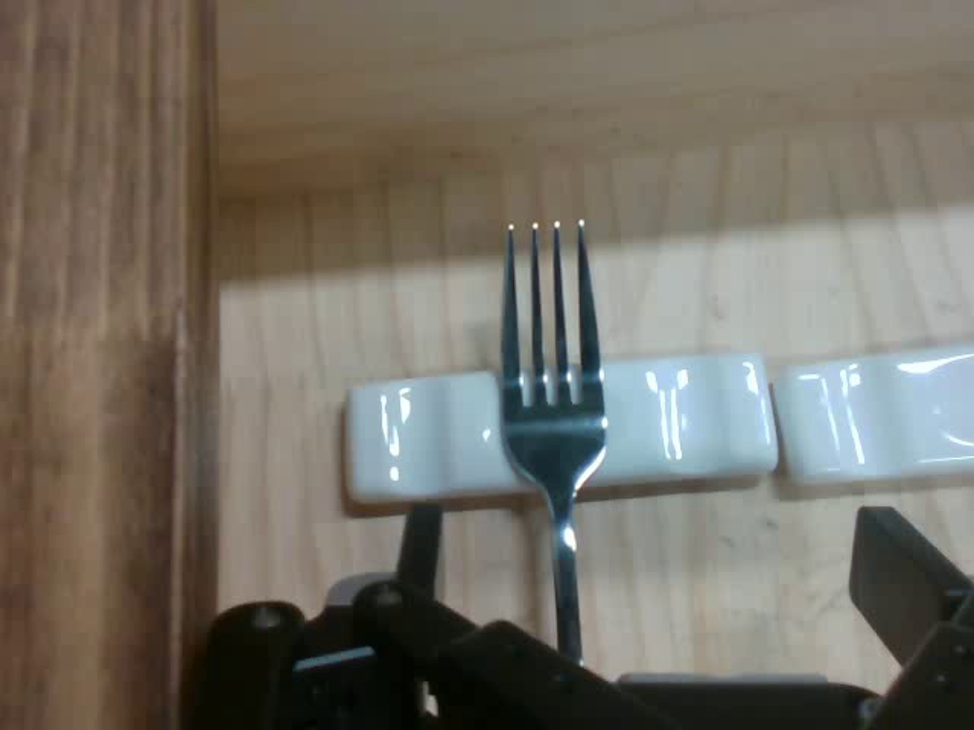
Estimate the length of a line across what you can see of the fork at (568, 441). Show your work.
Physical size ≈ 2.7 cm
Opposite edges: (506, 445), (605, 440)
Size in pixels = √((605 - 506)² + (445 - 440)²) = 99 px
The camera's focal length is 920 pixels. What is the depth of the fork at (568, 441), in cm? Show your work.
Depth = focal length × physical size / size in pixels = 920 × 2.7 / 99 = 25.1 cm
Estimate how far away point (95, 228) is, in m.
0.160
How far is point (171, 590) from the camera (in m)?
0.139
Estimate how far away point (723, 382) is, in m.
0.251
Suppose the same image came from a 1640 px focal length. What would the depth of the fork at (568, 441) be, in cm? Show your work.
Depth = focal length × physical size / size in pixels = 1640 × 2.7 / 99 = 44.7 cm
